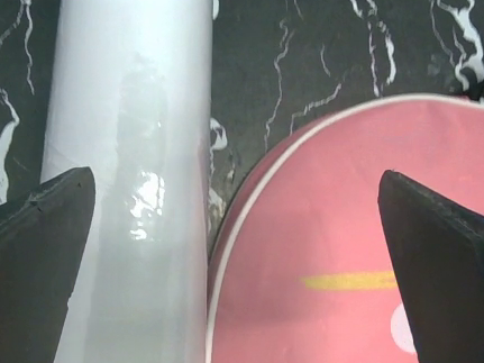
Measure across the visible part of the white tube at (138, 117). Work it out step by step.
Physical size ~ 6.2 cm
Edges: (48, 116), (209, 119)
Size in pixels = sqrt((209 - 48)**2 + (119 - 116)**2) = 161 px
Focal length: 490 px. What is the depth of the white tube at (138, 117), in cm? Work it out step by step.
Distance = focal length * physical size / size in pixels = 490 * 6.2 / 161 = 18.9 cm
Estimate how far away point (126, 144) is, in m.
0.178
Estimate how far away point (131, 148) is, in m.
0.178
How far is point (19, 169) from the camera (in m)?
0.223
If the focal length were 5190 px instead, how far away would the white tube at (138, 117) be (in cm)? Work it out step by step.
Distance = focal length * physical size / size in pixels = 5190 * 6.2 / 161 = 199.9 cm
